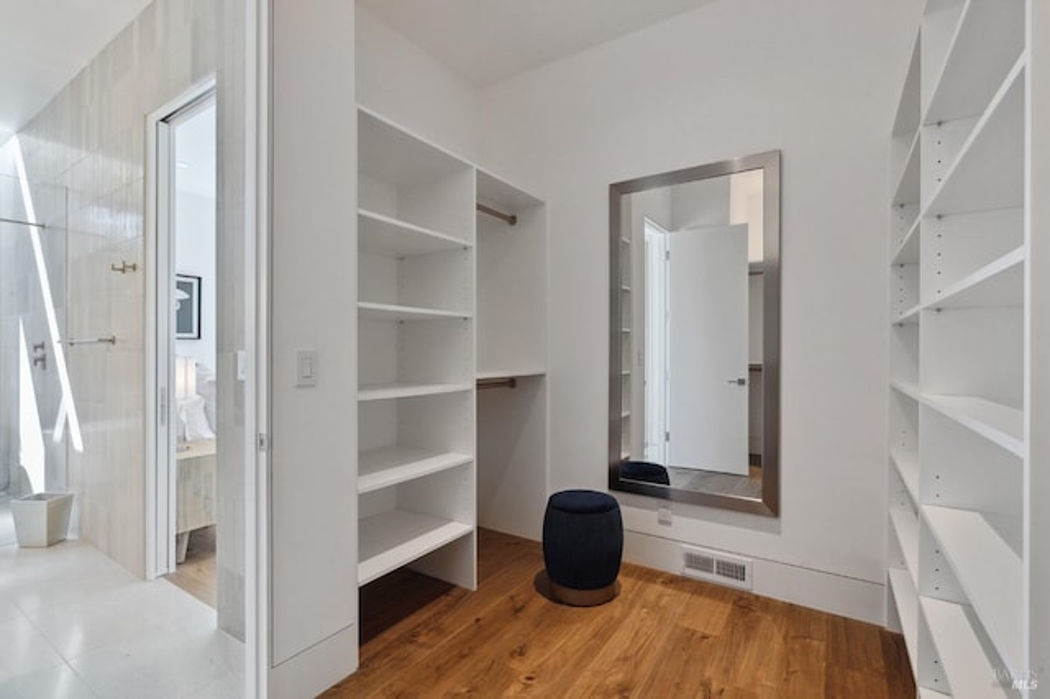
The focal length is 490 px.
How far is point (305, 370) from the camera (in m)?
1.590
